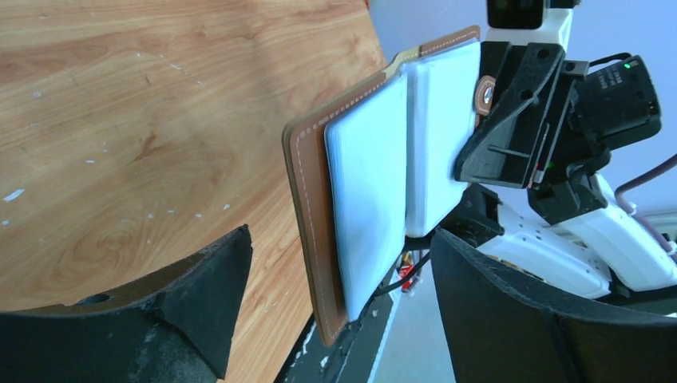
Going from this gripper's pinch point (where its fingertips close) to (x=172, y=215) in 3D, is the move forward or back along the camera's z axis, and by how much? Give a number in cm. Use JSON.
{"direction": "forward", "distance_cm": 8.1}

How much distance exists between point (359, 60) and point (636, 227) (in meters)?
0.42

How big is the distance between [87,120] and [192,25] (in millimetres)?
121

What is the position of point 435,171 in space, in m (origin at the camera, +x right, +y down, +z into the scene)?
(0.047, -0.012, 0.178)

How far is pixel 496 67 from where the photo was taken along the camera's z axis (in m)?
0.24

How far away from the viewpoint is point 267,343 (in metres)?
0.28

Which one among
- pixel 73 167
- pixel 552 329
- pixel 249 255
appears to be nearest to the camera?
pixel 552 329

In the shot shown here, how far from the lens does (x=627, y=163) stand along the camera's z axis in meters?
0.59

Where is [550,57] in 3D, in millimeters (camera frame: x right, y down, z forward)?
(135, -91, 225)

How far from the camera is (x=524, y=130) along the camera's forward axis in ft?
0.78

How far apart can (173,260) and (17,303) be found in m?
0.08

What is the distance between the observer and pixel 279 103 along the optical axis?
1.139 feet

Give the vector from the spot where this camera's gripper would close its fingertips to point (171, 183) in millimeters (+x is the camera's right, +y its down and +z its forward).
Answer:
(-116, -25, 83)

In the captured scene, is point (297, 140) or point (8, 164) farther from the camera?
point (8, 164)

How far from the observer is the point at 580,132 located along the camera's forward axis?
0.30 metres

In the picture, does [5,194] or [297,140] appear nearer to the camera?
[297,140]

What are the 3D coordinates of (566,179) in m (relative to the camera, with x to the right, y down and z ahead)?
(0.211, -0.014, 0.326)

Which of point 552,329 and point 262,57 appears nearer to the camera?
point 552,329

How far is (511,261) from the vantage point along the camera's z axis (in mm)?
461

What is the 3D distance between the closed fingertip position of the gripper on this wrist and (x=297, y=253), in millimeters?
191

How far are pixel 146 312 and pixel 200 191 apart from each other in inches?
7.68

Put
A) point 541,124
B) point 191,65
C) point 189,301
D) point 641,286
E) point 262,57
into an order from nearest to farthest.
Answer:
point 189,301, point 541,124, point 191,65, point 262,57, point 641,286

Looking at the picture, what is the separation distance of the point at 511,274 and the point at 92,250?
0.20m

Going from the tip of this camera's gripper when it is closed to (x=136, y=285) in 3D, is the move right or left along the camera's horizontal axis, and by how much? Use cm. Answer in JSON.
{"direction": "left", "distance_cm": 5.0}

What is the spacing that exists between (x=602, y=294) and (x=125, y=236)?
1.801ft

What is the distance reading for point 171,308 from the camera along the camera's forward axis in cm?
7.9

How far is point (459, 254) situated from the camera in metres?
0.12
